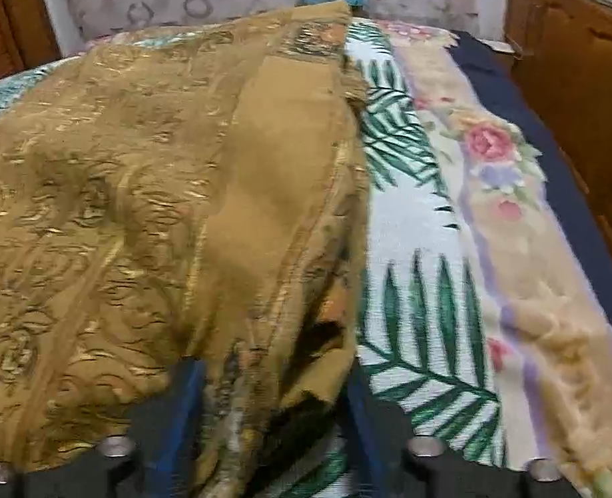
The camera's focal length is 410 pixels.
Pixel 396,3 is at a depth of 68.7 in.
From where the picture was taken, pixel 423,468 is about 2.8 in away.
Pixel 603,294 appears at a camera distance of 18.8 in.
The estimated depth of pixel 413,13 from the camera is 69.5 in.
Comparing pixel 405,353 with pixel 517,167, the object at greater depth is pixel 517,167.
Looking through the camera, pixel 521,182 is about 26.0 in away.
